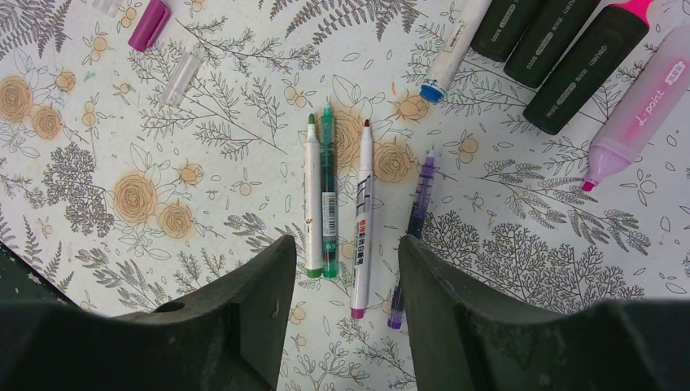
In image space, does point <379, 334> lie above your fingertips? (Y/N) N
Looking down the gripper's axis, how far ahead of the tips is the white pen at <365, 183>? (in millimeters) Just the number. 76
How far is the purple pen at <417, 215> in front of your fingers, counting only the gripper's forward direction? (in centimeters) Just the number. 5.6
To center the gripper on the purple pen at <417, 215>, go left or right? right
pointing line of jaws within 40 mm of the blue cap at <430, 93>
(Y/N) N
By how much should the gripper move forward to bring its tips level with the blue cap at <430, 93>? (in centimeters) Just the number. 11.2
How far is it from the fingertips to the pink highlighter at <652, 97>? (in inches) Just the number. 7.6
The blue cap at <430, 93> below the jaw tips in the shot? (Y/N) N
